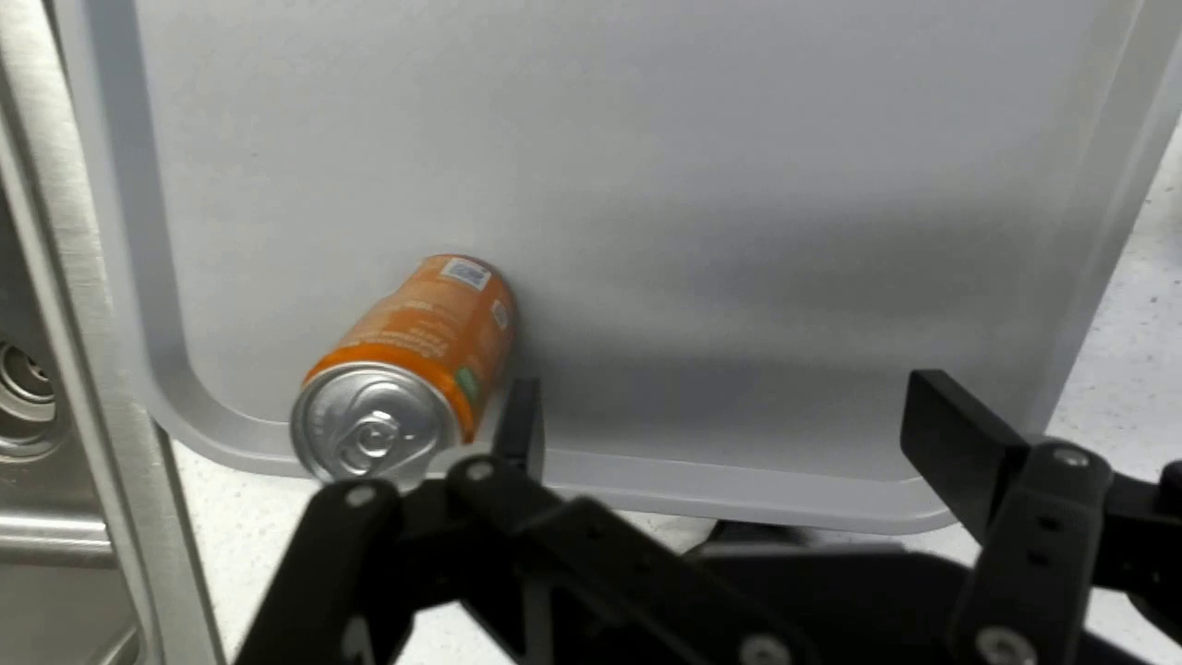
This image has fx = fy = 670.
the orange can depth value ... 205 mm
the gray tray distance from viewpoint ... 279 mm
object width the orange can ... 56 mm
